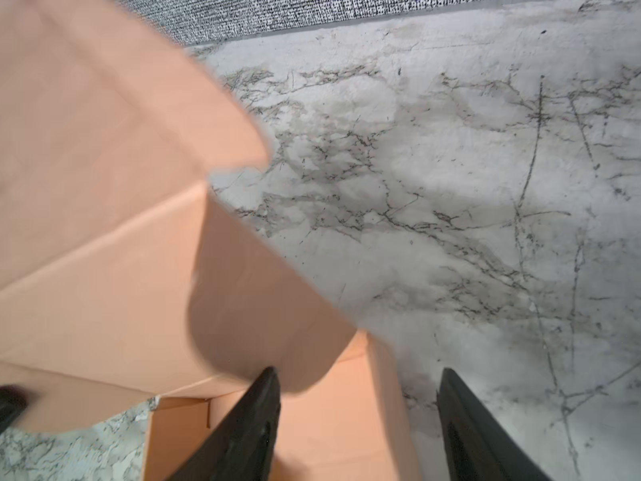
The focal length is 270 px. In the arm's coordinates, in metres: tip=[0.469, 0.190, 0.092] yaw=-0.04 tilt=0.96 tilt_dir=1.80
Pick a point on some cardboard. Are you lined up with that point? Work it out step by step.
Cardboard: pixel (99, 81)
Going straight down, the gripper lands at: (408, 381)
Offset right in the image ≈ -0.012 m
Offset up in the image ≈ 0.044 m
Image right, in the arm's axes = (cos(yaw), sin(yaw)) = (cos(-0.04), sin(-0.04)) = (0.999, -0.040)
Image up, in the arm's axes = (-sin(yaw), cos(yaw)) = (0.040, 0.999)
Move = offset right * image right + offset up * image up = -0.012 * (0.999, -0.040) + 0.044 * (0.040, 0.999) = (-0.010, 0.044) m
Target = tip + move = (0.469, 0.190) + (-0.010, 0.044) = (0.459, 0.234) m
Distance to move = sqrt((-0.010)^2 + 0.044^2) = 0.045 m
Lined up (within 0.02 m)? 0.045 >= 0.02, so no
